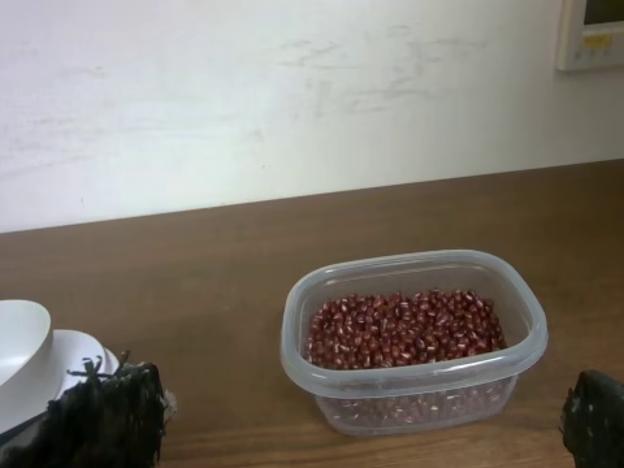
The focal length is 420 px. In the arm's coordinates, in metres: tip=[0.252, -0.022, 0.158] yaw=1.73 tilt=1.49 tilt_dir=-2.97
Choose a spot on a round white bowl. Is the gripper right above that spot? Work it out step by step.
Round white bowl: at (12, 382)
Going straight down, the gripper lands: below the image
Error right in the image ~ -0.207 m
Error up in the image ~ 0.094 m
Image right, in the arm's axes = (cos(yaw), sin(yaw)) = (cos(1.73), sin(1.73)) = (-0.159, 0.987)
Image up, in the arm's axes = (-sin(yaw), cos(yaw)) = (-0.987, -0.159)
Move = error right * image right + error up * image up = -0.207 * (-0.159, 0.987) + 0.094 * (-0.987, -0.159) = (-0.060, -0.219) m
Target = tip + move = (0.252, -0.022) + (-0.060, -0.219) = (0.192, -0.241) m
Length of the move = sqrt((-0.060)**2 + (-0.219)**2) = 0.227 m
Lined up (within 0.02 m)? 0.227 >= 0.02, so no
